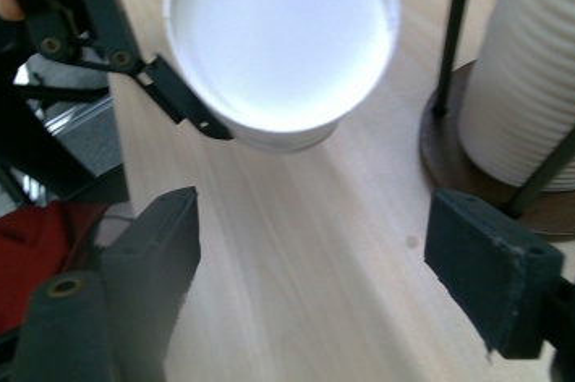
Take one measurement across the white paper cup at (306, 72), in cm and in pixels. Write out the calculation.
Real size ≈ 4.7 cm
Edges: (180, 72), (383, 72)
Apparent size = 383 - 180 = 203 px
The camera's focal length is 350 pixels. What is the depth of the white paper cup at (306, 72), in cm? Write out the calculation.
Distance = focal length * real size / apparent size = 350 * 4.7 / 203 = 8.1 cm
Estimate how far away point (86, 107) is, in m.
1.279
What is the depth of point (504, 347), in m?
0.068
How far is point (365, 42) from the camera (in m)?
0.084
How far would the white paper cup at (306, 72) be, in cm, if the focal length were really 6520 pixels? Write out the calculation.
Distance = focal length * real size / apparent size = 6520 * 4.7 / 203 = 151.0 cm
